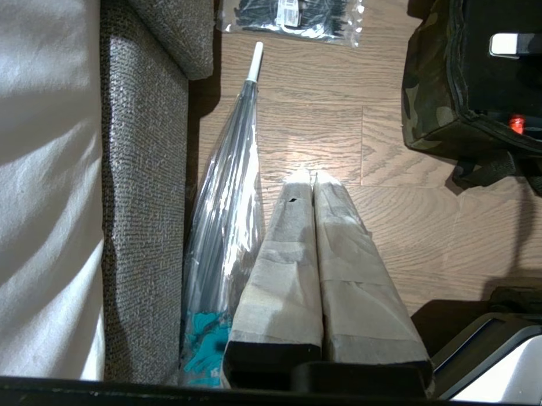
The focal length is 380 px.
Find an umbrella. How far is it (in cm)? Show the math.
Position in the image: (224, 241)
Edge pixels: (195, 208), (263, 222)
Size in pixels = √((263 − 195)² + (222 − 208)²) = 69 px
Physical size ≈ 10.8 cm
Depth = focal length × physical size ÷ size in pixels = 380 × 10.8 ÷ 69 = 59.5 cm
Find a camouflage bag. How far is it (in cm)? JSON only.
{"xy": [451, 132], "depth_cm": 49.1}
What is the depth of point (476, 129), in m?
0.461
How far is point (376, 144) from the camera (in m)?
0.605
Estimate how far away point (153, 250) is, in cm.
36.8
